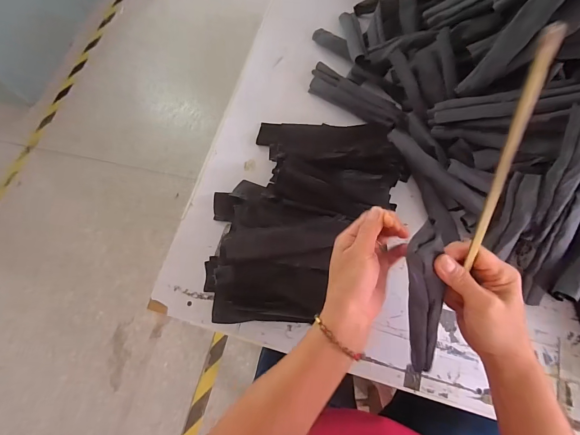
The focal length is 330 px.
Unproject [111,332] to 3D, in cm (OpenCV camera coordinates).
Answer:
(-74.6, 47.8, 136.8)

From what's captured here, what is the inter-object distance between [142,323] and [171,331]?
13.5 centimetres

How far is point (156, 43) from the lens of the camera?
191.9cm

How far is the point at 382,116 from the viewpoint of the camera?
608 millimetres

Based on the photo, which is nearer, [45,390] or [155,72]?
[45,390]

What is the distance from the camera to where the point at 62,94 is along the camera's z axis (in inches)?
75.18

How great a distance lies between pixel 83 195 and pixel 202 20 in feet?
4.032

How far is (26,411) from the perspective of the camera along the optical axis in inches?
50.63

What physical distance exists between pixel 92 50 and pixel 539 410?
8.251ft

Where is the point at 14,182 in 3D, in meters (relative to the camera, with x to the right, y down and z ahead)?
(-1.419, -0.182, 1.688)

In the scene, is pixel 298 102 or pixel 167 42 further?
pixel 167 42

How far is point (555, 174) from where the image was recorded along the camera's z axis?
1.439 ft

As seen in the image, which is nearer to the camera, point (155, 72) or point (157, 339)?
point (157, 339)

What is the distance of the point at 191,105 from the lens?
173.4cm

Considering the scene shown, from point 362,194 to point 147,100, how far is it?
5.333 ft

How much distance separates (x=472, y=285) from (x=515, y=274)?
0.045m

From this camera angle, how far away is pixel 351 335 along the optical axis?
1.119ft

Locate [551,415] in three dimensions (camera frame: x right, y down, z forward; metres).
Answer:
(0.239, 0.181, 0.299)

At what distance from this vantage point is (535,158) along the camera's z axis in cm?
44.0

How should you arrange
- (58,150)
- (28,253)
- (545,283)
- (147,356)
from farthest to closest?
(58,150)
(28,253)
(147,356)
(545,283)

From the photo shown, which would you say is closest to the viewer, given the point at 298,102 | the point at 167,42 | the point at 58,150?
the point at 298,102

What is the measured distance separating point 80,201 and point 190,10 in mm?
1313

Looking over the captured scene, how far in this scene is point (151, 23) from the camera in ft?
6.546
